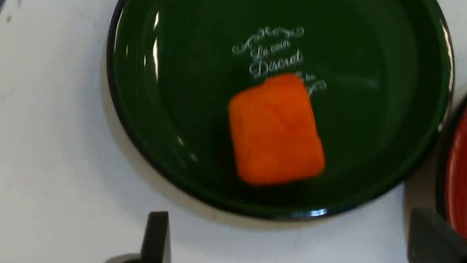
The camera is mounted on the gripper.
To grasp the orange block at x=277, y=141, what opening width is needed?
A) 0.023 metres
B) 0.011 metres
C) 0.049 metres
C) 0.049 metres
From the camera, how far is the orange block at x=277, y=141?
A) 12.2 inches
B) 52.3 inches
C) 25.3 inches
A) 12.2 inches
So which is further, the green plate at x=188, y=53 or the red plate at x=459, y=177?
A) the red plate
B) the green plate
B) the green plate
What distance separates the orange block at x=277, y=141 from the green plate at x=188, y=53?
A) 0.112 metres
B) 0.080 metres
A) 0.112 metres
